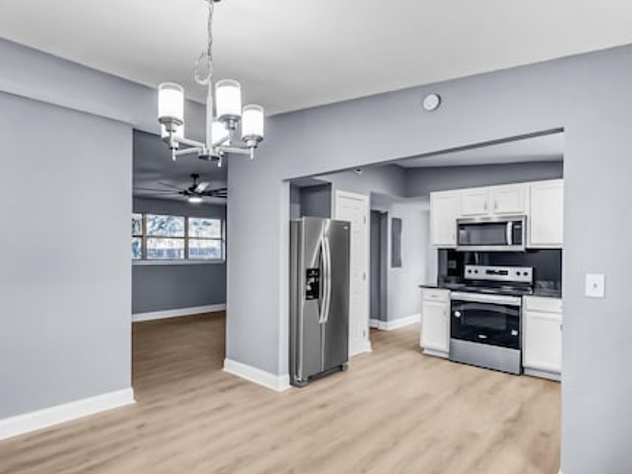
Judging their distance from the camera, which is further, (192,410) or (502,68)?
(192,410)

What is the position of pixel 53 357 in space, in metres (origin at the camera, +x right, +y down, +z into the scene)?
(-2.11, 0.97, 2.93)

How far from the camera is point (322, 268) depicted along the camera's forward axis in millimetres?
4307

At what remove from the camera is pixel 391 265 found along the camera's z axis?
7171 mm

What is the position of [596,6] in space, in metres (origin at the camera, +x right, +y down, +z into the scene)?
(1.35, -1.12, 2.14)

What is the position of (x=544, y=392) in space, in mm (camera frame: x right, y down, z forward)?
(2289, 1593, 4112)

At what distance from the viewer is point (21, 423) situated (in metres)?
2.71

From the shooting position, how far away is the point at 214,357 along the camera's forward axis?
502cm

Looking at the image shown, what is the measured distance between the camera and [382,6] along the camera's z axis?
2217mm

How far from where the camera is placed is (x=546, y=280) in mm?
5394

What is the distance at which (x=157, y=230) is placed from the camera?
8.17m

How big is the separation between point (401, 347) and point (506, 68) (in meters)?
4.11

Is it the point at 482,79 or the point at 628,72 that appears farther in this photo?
the point at 482,79

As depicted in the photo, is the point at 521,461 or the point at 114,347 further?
the point at 114,347

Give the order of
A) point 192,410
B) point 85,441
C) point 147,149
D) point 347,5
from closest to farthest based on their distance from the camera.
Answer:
point 347,5 < point 85,441 < point 192,410 < point 147,149

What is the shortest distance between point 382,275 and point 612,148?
16.0 feet

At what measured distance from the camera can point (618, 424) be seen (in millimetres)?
2270

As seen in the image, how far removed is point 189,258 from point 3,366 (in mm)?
6087

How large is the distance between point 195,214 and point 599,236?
7870 mm

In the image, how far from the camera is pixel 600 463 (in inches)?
90.3

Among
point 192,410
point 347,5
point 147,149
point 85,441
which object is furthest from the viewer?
point 147,149

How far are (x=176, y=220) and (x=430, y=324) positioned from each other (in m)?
5.80

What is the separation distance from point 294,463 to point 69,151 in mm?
2958
